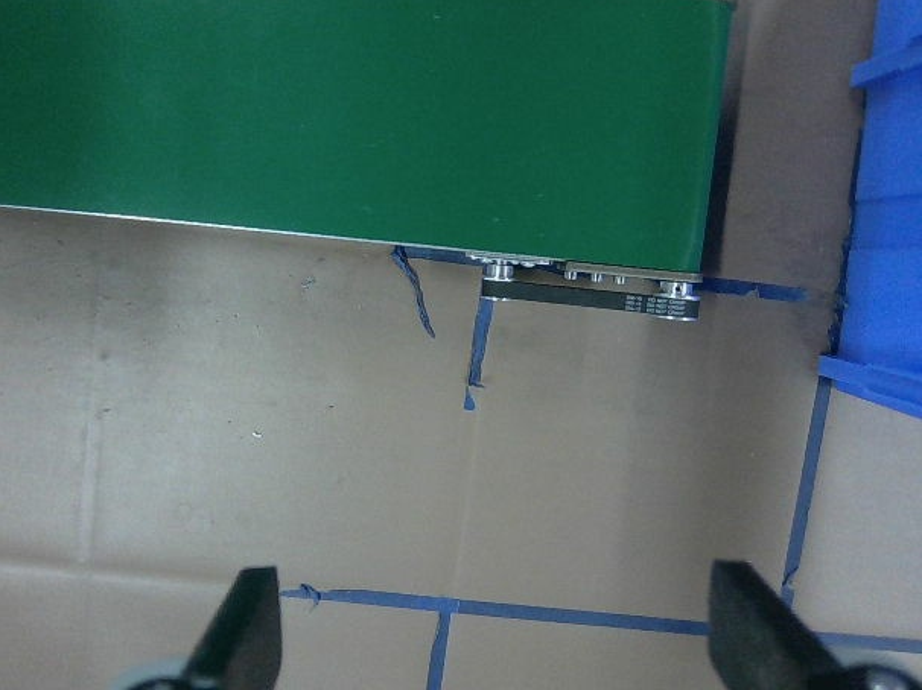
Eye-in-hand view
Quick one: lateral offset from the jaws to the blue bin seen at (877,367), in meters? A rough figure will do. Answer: 0.25 to the right
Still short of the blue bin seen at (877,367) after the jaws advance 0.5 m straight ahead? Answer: No
